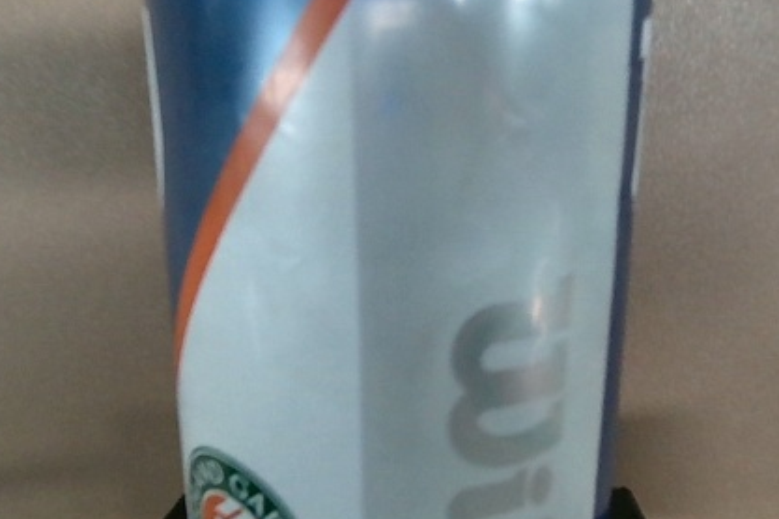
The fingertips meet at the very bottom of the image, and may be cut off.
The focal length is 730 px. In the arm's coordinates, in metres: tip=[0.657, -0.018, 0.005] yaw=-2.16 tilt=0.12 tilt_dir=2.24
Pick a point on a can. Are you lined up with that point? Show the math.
Can: pixel (406, 226)
Spot straight below the gripper: (411, 491)
Gap right in the picture ~ 0.006 m
Gap up in the picture ~ 0.077 m
Picture right, in the arm's axes = (cos(yaw), sin(yaw)) = (cos(-2.16), sin(-2.16)) = (-0.556, -0.831)
Picture up, in the arm's axes = (-sin(yaw), cos(yaw)) = (0.831, -0.556)
Move = gap right * picture right + gap up * picture up = 0.006 * (-0.556, -0.831) + 0.077 * (0.831, -0.556) = (0.061, -0.048) m
New position = tip + move = (0.657, -0.018) + (0.061, -0.048) = (0.718, -0.066) m
Length of the move = sqrt(0.061**2 + (-0.048)**2) = 0.078 m
Lined up (within 0.02 m)? 0.078 >= 0.02, so no
